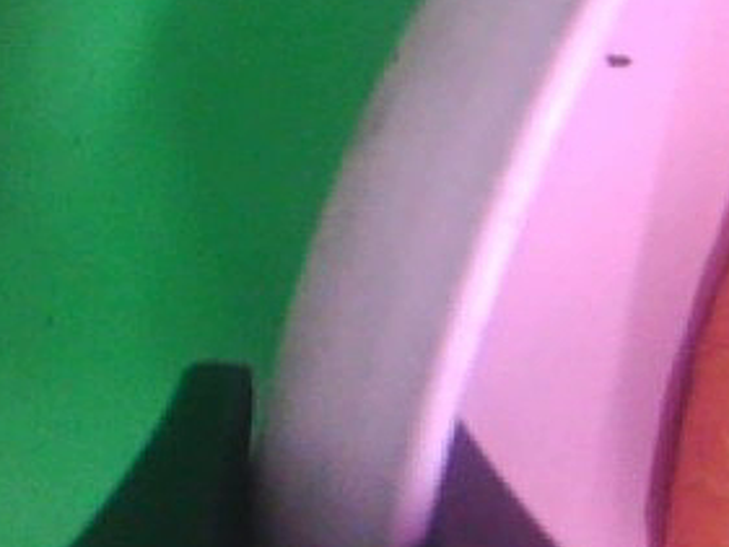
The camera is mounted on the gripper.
### How far back from the lens is the pink plate located at column 691, row 45? Give it in cm. A rough figure will do.
14 centimetres

### Pixel column 579, row 219 from pixel column 393, row 304, distance? Give it in cm. A rough figure will do.
6 centimetres

### Is pixel column 393, row 304 further back in the scene than pixel column 572, row 276? Reply YES or NO.
NO

